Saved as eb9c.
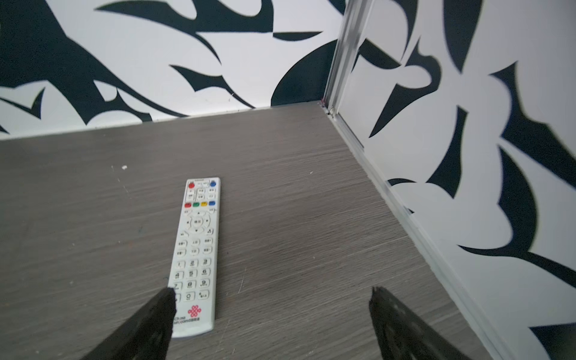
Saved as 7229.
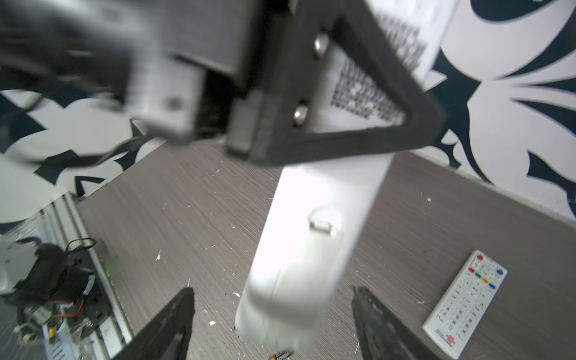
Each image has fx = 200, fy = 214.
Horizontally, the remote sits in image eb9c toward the left.
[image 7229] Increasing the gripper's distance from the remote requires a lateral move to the left.
